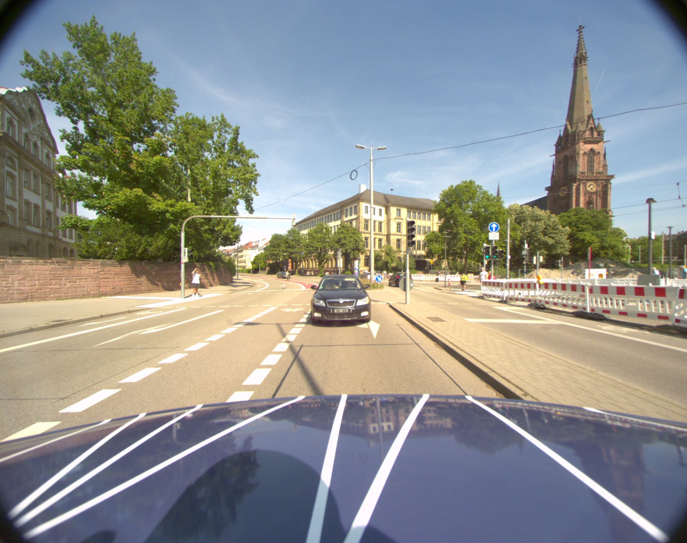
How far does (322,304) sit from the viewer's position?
6620 mm

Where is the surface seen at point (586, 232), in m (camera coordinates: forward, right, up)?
(59.82, 59.98, 10.43)

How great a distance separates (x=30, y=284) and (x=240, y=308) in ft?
36.2

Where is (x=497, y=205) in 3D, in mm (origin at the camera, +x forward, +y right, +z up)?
(45818, 29069, 13006)

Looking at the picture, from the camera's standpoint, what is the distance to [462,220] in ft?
154

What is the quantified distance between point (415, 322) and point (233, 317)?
22.1 feet

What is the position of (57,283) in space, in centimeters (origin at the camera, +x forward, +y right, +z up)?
(1316, -1569, -50)

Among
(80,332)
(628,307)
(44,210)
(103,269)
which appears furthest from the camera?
(44,210)

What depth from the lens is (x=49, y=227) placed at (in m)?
34.6

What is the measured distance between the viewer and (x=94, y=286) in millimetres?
14594

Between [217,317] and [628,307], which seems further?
[628,307]

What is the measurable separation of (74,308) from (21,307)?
271cm

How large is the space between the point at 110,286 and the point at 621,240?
333 ft

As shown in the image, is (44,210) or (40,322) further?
(44,210)

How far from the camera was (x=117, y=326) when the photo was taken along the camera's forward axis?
8.16m

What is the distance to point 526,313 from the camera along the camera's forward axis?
31.2 feet

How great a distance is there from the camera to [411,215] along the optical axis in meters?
67.4

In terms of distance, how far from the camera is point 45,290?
12.8 m

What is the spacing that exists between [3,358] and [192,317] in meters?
4.54

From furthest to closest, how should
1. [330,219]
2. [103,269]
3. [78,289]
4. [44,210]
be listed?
[330,219] → [44,210] → [103,269] → [78,289]

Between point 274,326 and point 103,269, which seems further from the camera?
point 103,269

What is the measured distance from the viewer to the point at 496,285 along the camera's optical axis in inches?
515

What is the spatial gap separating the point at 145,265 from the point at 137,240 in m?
2.58
